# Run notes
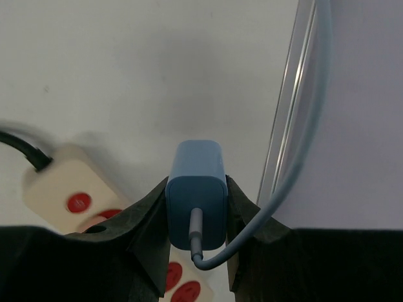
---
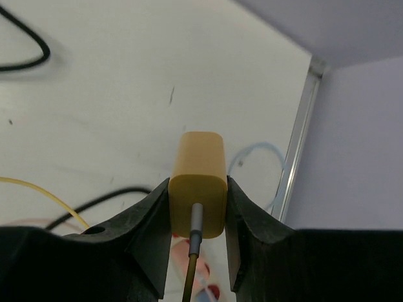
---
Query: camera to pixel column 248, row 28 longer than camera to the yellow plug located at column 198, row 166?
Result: Yes
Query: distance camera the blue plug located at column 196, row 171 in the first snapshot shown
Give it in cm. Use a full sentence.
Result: Relative to the camera, the blue plug located at column 196, row 171 in the first snapshot shown sits at a depth of 11.3 cm.
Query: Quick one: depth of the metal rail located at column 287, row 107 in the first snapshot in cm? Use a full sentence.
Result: Relative to the camera, the metal rail located at column 287, row 107 in the first snapshot sits at a depth of 31.5 cm.
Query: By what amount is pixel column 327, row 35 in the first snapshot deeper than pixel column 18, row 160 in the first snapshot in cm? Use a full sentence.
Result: Pixel column 327, row 35 in the first snapshot is more remote from the camera than pixel column 18, row 160 in the first snapshot by 14.1 cm.
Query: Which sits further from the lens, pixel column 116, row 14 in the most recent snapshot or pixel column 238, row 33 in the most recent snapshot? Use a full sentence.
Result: Comparing pixel column 238, row 33 in the most recent snapshot with pixel column 116, row 14 in the most recent snapshot, the object at greater depth is pixel column 238, row 33 in the most recent snapshot.
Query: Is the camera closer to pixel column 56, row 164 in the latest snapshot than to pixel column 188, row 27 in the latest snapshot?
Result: Yes
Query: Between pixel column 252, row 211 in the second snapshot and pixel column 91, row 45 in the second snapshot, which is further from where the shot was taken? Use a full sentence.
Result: Of pixel column 91, row 45 in the second snapshot and pixel column 252, row 211 in the second snapshot, the more remote from the camera is pixel column 91, row 45 in the second snapshot.
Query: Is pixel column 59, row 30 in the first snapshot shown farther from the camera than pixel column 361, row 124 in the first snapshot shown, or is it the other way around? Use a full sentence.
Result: Of the two, pixel column 59, row 30 in the first snapshot shown and pixel column 361, row 124 in the first snapshot shown, the farther is pixel column 361, row 124 in the first snapshot shown.
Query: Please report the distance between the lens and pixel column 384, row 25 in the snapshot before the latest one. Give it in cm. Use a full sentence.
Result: The range from the camera to pixel column 384, row 25 in the snapshot before the latest one is 27.0 cm.
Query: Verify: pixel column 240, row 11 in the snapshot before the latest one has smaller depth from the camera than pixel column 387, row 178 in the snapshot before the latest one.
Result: Yes
